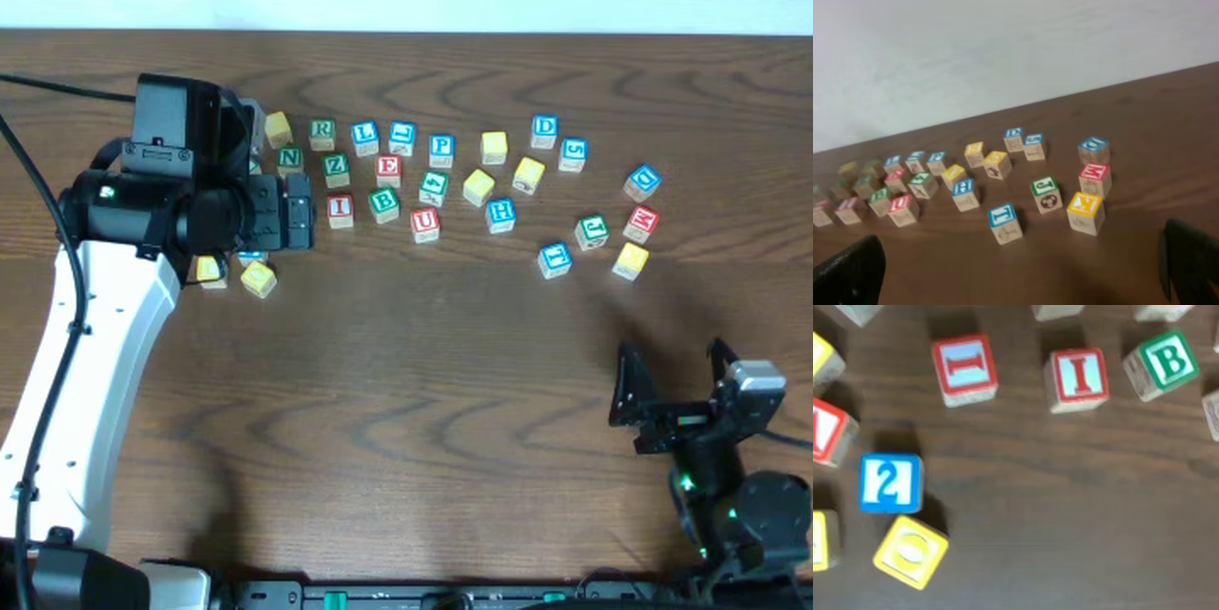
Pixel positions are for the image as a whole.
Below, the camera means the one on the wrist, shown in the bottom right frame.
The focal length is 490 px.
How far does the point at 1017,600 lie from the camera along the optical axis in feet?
0.965

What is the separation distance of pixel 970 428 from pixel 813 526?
10.2 centimetres

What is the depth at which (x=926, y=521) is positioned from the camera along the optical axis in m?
0.293

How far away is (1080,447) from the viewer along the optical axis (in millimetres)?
307

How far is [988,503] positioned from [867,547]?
2.89 inches

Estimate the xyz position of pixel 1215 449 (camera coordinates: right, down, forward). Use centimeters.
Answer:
(13.3, -0.6, 31.7)

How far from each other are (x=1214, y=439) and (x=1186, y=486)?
0.037m

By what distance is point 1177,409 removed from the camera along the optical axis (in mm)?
317

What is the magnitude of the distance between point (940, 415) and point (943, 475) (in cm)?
3.5

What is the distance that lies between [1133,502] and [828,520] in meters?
0.179

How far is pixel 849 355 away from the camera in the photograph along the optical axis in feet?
0.976

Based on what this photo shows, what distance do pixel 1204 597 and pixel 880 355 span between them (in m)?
0.253

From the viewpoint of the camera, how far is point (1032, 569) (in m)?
0.297

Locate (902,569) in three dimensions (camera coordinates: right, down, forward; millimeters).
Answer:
(-59, 59, 261)

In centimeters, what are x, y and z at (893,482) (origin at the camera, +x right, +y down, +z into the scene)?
(-6.4, 1.3, 26.4)

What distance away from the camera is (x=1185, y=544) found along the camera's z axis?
30.9cm

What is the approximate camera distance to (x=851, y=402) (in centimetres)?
29.5

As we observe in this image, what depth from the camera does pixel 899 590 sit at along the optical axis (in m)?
0.288
